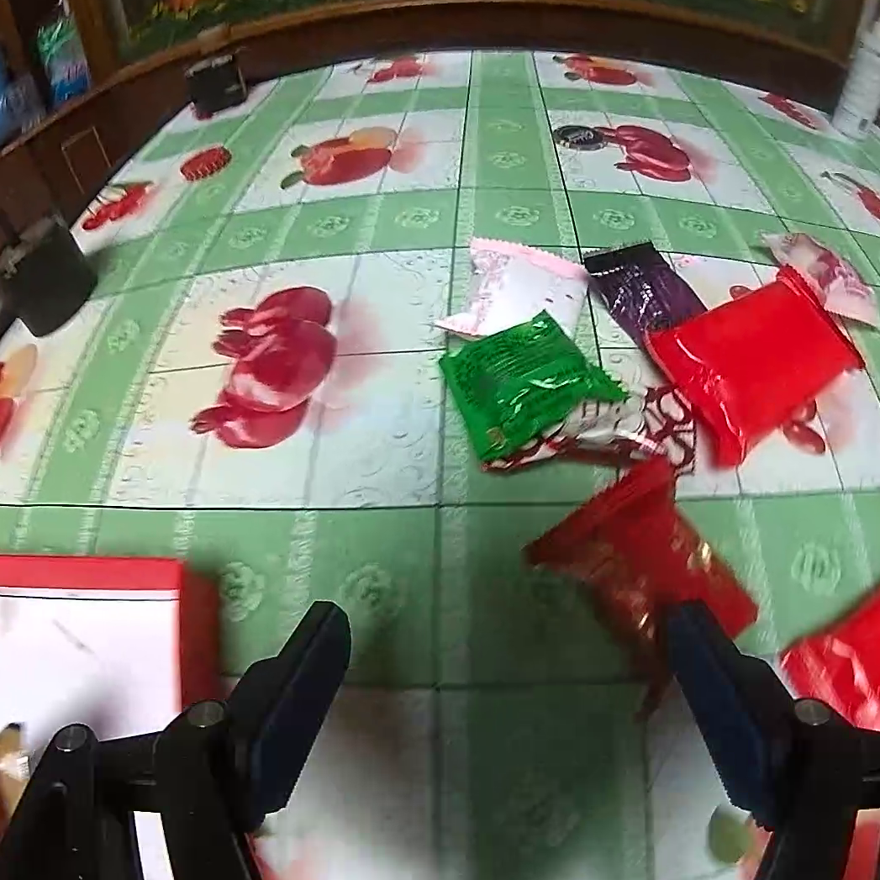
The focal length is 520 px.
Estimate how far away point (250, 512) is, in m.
0.166
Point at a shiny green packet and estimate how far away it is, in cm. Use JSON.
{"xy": [521, 379], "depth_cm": 16.4}
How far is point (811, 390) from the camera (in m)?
0.184
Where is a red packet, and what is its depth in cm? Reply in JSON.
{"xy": [764, 352], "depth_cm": 18.5}
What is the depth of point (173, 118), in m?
0.360
